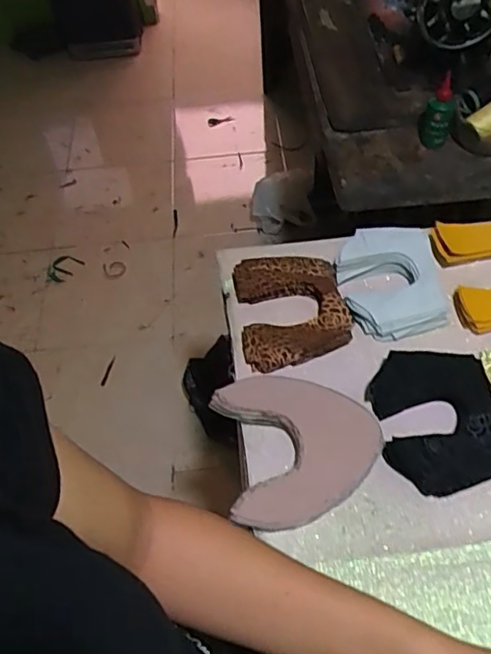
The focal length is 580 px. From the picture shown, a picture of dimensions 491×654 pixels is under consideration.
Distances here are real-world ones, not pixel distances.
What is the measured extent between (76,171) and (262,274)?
1.707 meters

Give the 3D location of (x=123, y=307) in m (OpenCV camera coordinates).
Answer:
(-0.391, -0.064, 1.842)

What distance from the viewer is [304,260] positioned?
77.4 centimetres

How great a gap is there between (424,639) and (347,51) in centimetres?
110.3

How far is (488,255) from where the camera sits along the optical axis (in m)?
0.782

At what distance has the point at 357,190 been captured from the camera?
0.932m

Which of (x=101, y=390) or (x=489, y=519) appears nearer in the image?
(x=489, y=519)

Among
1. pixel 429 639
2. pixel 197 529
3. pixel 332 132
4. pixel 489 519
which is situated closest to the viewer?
pixel 429 639

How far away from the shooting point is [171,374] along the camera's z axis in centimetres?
161.1

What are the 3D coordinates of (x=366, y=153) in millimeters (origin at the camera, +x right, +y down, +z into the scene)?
(203, -292, 962)

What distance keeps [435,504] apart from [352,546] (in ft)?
0.323

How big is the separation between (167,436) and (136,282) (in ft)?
1.883

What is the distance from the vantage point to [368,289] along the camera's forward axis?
2.541ft

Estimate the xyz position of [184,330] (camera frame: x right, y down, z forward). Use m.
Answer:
(-0.181, 0.011, 1.700)

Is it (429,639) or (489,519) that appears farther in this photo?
(489,519)

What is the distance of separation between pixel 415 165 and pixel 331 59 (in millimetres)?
403

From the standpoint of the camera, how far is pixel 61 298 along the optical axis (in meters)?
1.942

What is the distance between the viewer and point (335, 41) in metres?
1.189

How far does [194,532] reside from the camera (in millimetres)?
383

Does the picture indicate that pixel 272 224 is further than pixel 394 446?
Yes

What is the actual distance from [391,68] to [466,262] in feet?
1.659

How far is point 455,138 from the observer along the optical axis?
92.1 cm

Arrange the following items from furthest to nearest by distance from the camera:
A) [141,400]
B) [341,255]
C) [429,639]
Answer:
[141,400] > [341,255] > [429,639]
